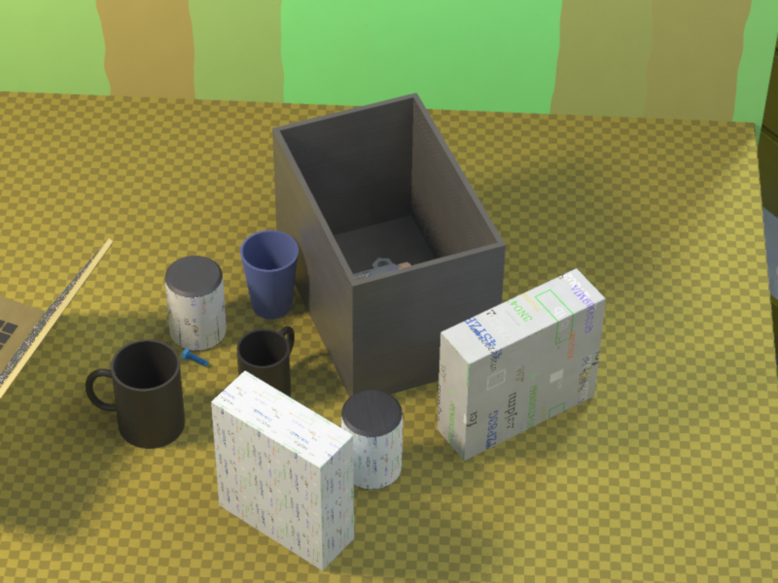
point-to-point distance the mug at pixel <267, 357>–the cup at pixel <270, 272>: 0.11 meters
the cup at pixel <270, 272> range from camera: 2.85 meters
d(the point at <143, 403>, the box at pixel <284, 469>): 0.25 meters
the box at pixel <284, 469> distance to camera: 2.56 meters
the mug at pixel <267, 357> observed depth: 2.83 meters
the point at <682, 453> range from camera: 2.78 meters
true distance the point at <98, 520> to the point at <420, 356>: 0.45 meters
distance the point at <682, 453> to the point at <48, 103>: 1.08 meters
